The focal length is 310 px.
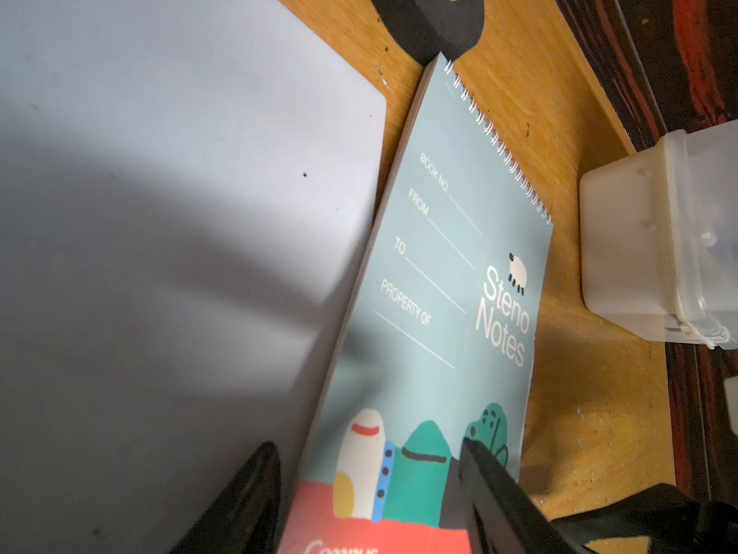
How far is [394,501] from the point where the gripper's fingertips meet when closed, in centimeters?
4.3

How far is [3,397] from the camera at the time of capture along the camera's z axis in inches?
2.41

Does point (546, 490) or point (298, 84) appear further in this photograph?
point (546, 490)

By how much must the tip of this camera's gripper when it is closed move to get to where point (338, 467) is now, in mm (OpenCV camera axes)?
(-8, 11, 12)

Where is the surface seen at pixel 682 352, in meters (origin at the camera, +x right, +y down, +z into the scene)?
(0.556, 0.126, 0.564)

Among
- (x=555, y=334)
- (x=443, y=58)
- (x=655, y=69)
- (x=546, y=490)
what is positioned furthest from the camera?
(x=655, y=69)

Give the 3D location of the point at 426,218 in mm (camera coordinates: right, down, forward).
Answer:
(27, -26, 149)

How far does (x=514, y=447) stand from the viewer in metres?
0.188

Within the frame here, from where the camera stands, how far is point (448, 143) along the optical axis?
166mm

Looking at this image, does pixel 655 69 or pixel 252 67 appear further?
pixel 655 69

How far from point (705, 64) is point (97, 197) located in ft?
2.206

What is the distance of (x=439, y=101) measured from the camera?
0.164 meters

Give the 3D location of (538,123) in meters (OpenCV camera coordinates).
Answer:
(0.147, -0.125, 0.276)

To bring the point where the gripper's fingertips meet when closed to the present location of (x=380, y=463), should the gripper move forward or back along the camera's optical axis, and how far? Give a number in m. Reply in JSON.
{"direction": "forward", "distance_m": 0.024}

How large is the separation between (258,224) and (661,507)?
25.0 centimetres

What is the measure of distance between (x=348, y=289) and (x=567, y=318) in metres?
0.244

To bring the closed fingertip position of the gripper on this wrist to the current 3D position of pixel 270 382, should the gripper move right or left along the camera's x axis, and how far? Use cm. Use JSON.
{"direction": "left", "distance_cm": 2.9}

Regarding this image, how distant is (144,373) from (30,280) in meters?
0.030

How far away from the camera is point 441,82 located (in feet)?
0.546

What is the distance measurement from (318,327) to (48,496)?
74 millimetres

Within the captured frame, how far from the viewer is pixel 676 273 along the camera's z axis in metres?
0.249

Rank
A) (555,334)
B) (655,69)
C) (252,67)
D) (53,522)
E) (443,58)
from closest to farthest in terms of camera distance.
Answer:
1. (53,522)
2. (252,67)
3. (443,58)
4. (555,334)
5. (655,69)

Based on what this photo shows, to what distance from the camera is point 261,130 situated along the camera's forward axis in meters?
0.103

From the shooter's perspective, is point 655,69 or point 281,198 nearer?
point 281,198

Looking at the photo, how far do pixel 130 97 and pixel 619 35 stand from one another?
542 mm

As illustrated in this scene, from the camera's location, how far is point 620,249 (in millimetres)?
282

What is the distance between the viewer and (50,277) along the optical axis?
0.067 m
